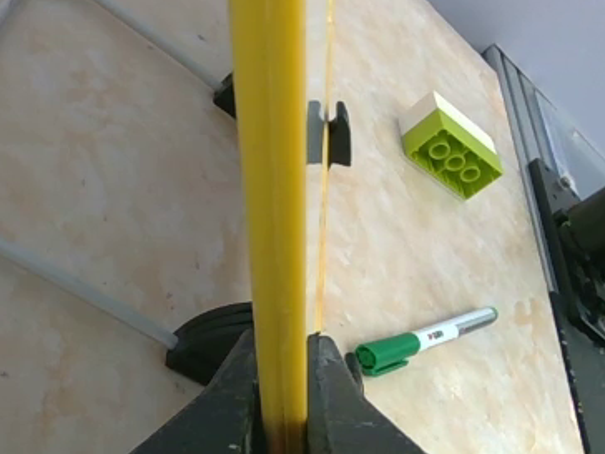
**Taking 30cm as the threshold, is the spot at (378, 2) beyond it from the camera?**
Yes

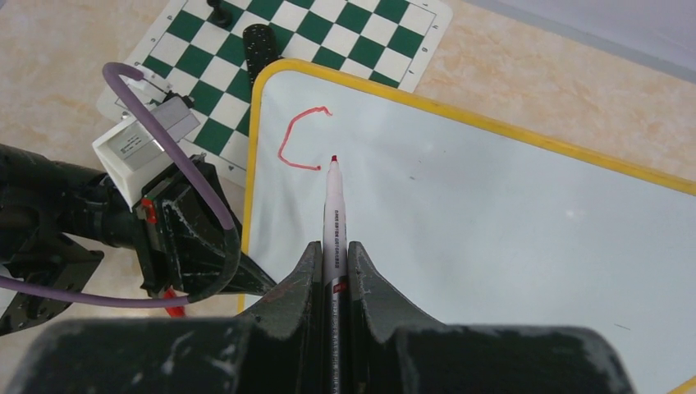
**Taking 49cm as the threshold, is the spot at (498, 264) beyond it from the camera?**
No

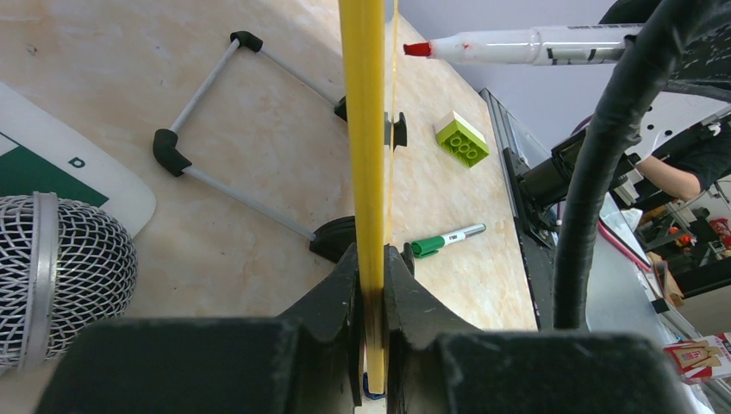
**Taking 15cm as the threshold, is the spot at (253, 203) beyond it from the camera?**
Yes

